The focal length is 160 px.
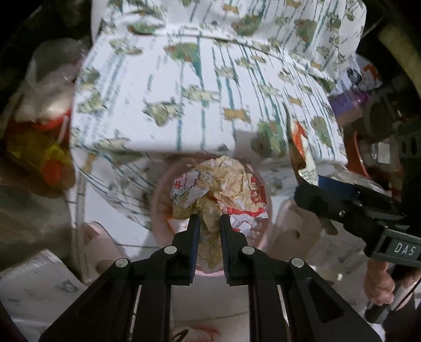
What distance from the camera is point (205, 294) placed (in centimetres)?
44.6

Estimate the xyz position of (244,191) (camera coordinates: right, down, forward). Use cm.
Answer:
(3.0, 1.3, 14.2)

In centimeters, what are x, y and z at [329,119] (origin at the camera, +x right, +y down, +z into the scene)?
(28.9, -14.0, 29.5)

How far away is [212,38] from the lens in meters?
0.26

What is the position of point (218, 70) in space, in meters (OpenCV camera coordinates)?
(0.013, -0.180, 0.232)

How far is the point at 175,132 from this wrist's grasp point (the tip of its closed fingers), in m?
0.11

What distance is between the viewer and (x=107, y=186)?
250 millimetres

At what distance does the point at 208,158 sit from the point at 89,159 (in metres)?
0.18

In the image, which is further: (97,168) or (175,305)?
(175,305)

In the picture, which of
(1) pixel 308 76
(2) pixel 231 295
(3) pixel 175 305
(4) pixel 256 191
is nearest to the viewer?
(4) pixel 256 191

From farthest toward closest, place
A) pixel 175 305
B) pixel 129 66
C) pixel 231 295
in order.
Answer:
pixel 231 295 > pixel 175 305 > pixel 129 66

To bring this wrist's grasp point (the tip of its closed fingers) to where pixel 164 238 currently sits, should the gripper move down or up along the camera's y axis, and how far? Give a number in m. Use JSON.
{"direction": "down", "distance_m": 0.074}

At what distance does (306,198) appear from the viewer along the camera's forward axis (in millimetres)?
100

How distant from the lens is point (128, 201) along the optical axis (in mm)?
315

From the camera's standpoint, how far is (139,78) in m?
0.19

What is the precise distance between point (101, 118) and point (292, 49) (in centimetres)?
46.7

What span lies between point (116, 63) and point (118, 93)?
7.6 cm

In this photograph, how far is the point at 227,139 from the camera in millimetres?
202

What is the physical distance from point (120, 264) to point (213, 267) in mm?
86

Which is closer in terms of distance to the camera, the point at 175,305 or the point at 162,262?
the point at 162,262

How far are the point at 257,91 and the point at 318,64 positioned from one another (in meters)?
0.29

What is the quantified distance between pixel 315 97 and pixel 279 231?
1.493 feet

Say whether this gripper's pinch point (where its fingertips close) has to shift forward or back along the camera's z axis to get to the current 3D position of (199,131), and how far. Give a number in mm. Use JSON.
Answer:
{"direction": "forward", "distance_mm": 65}

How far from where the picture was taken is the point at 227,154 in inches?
8.32

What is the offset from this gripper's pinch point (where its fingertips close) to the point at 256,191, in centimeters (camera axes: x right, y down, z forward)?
(4.4, -2.0, 2.0)

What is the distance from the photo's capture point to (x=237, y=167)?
0.14 meters

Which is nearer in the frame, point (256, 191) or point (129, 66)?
point (256, 191)
